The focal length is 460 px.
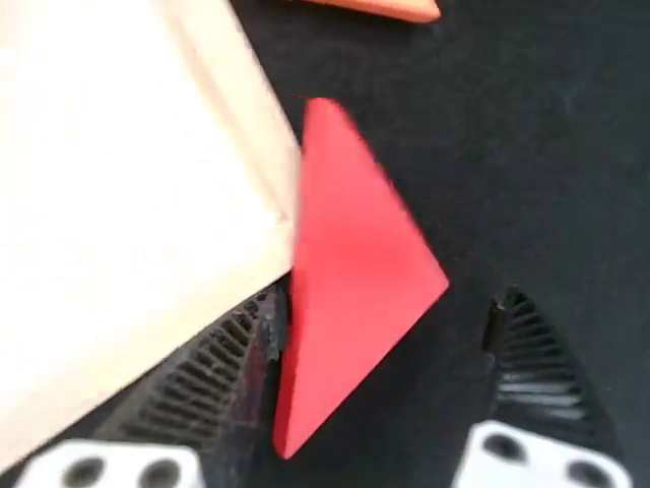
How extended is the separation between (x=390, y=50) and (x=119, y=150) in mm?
72

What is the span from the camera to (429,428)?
6.27 inches

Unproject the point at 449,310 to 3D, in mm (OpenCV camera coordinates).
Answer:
(42, 24, 151)

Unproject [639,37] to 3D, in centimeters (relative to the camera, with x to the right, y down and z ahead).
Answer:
(10.9, -6.8, 15.6)

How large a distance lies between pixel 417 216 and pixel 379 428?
0.231ft

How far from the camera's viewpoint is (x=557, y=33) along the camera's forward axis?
0.142m

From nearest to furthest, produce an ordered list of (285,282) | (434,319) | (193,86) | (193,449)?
(193,449) < (193,86) < (285,282) < (434,319)

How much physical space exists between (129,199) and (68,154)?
0.015 meters

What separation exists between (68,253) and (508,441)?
0.095 metres

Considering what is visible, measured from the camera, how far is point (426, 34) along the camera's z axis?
0.125 meters

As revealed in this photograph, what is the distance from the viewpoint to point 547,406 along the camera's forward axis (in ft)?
0.278

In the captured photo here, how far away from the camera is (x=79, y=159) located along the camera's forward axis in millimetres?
98

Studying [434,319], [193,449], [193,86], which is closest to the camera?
[193,449]

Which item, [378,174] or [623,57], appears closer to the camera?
[378,174]

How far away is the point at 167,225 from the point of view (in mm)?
108

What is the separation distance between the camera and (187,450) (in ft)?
0.250

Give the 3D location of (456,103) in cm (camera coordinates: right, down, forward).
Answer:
(4.0, -3.9, 13.4)

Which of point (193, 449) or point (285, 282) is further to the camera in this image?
point (285, 282)

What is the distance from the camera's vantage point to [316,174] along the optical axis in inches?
4.51

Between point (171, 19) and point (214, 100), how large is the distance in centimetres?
1.8

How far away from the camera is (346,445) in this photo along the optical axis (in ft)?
0.482

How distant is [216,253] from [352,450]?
0.266ft
